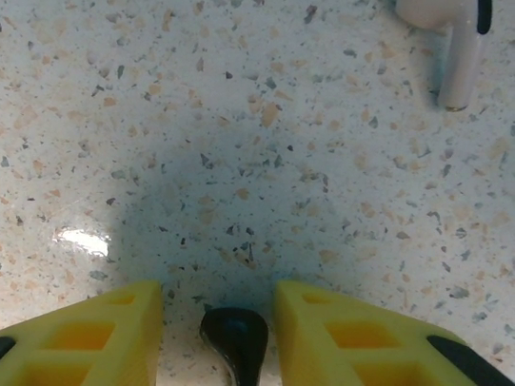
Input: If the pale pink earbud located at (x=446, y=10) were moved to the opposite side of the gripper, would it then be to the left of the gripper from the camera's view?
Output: Yes.
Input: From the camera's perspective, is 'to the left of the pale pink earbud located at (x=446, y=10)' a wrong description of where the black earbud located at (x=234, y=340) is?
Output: No.
